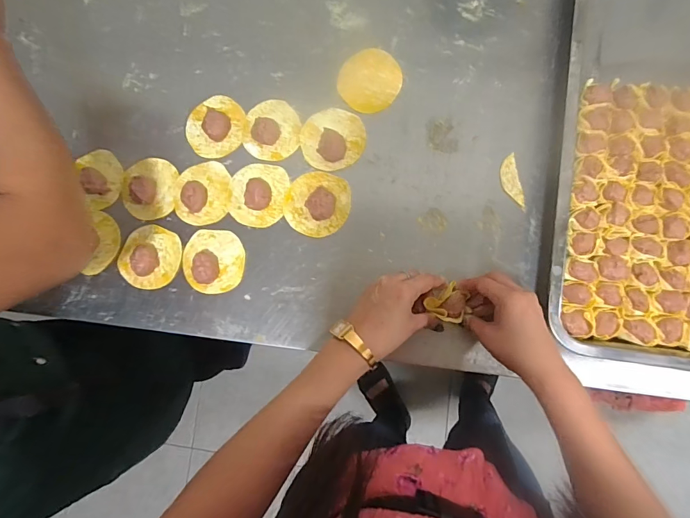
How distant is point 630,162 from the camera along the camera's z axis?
435 millimetres

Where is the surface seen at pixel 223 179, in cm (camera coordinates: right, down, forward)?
(-15.9, -10.4, 52.0)

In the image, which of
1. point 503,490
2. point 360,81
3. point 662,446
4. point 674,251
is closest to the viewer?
point 503,490

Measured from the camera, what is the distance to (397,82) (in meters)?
0.51

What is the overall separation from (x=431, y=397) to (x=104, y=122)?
44.26 inches

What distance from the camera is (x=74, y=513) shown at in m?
1.39

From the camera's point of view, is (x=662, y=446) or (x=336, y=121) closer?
(x=336, y=121)

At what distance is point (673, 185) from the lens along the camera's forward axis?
42.8 cm

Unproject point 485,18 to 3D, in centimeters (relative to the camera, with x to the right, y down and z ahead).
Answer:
(17.9, -30.6, 50.6)

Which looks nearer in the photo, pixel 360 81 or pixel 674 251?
pixel 674 251

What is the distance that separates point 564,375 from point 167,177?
1.674 feet

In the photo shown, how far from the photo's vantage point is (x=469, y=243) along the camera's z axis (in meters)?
0.48

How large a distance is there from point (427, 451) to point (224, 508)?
18.7cm

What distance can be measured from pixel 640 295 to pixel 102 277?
2.088 feet

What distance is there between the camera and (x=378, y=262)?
488 mm

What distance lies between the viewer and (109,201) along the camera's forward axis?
0.53 meters

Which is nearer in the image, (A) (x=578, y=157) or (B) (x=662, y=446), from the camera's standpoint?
(A) (x=578, y=157)

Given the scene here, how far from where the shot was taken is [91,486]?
55.4 centimetres

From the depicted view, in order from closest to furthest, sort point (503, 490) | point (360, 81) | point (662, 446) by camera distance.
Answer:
point (503, 490), point (360, 81), point (662, 446)

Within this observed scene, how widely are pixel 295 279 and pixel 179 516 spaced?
264 mm

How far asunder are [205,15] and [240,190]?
0.26 m

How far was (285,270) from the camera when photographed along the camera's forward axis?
497mm

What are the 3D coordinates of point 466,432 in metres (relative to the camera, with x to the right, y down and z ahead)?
(0.222, 0.319, 0.731)
